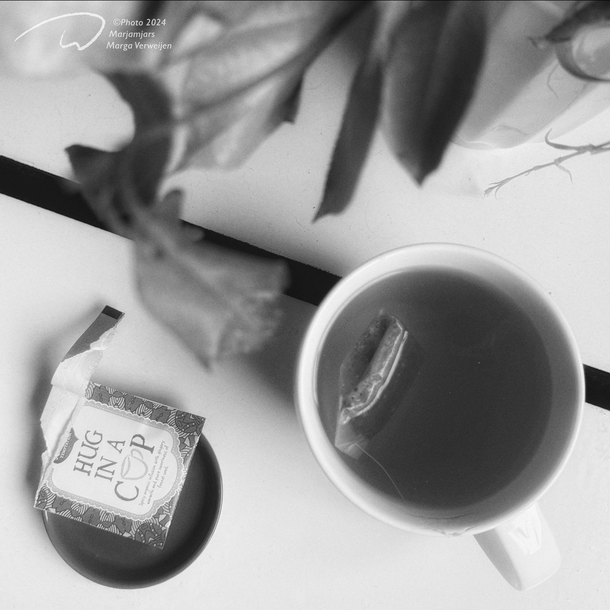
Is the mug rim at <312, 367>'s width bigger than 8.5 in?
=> No
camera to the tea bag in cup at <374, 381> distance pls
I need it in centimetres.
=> 30.7
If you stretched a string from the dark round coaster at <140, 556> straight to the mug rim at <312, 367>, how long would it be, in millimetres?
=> 108
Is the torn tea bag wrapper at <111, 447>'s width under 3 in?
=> Yes
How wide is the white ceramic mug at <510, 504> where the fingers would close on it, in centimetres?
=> 9.1
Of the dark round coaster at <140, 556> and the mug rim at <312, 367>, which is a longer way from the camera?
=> dark round coaster
